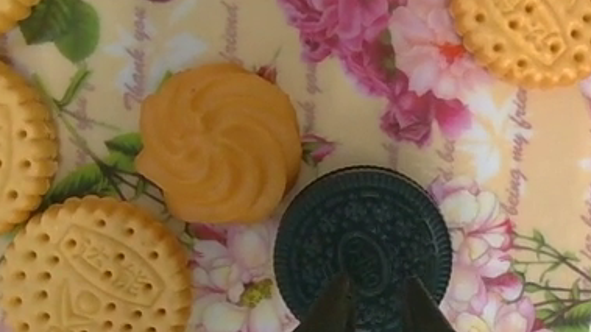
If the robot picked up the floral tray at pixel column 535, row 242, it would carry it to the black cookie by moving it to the left in the frame.
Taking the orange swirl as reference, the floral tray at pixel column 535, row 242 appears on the right side in the photo.
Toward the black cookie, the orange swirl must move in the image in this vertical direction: down.
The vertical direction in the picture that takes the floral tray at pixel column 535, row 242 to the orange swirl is up.
